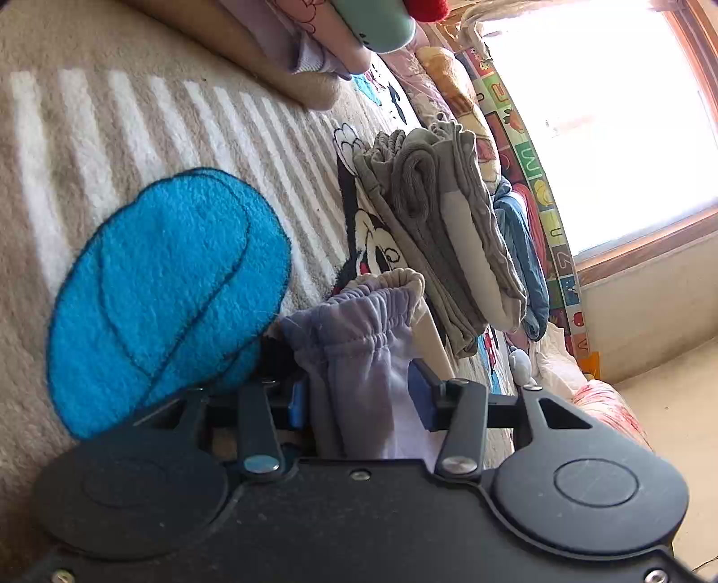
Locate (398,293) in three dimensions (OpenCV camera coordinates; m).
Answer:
(0.019, 0.003, 0.167)

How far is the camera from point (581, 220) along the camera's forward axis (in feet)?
4.776

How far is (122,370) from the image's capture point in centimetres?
7.2

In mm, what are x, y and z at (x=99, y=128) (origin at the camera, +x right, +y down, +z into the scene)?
(-91, -56, 79)

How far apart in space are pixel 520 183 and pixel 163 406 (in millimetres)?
1588

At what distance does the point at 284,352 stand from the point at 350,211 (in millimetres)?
144

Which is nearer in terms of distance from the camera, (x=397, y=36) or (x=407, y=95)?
(x=397, y=36)

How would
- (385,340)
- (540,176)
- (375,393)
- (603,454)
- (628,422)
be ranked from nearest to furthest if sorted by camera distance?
(603,454)
(375,393)
(385,340)
(628,422)
(540,176)

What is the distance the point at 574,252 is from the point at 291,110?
176.5 centimetres

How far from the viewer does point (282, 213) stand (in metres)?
0.167

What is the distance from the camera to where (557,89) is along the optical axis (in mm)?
1209

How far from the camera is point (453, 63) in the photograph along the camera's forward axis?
1.007 meters

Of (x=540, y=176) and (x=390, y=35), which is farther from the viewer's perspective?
(x=540, y=176)

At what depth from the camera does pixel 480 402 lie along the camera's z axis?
8.5 cm

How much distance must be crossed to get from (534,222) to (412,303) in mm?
1388

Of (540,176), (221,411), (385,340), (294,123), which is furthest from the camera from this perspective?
(540,176)

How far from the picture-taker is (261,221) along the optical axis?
0.490 feet

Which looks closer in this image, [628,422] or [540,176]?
[628,422]

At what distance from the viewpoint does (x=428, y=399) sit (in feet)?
0.336

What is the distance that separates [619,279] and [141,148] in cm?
192.4

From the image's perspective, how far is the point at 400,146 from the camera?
297mm

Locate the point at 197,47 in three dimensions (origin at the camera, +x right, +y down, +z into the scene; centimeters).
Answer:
(-9.3, -13.7, 13.6)

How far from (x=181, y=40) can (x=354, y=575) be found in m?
0.222
